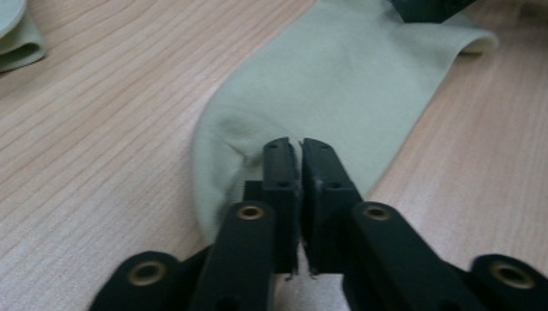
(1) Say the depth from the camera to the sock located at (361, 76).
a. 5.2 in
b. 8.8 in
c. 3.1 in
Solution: a
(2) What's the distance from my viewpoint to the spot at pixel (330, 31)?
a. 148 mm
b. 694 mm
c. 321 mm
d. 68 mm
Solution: a
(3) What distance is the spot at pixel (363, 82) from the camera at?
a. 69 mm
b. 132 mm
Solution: b
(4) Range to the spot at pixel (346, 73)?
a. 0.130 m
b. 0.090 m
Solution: a
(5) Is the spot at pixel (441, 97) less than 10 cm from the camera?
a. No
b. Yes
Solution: a
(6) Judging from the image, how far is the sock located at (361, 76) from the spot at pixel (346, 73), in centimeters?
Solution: 0.8 cm.
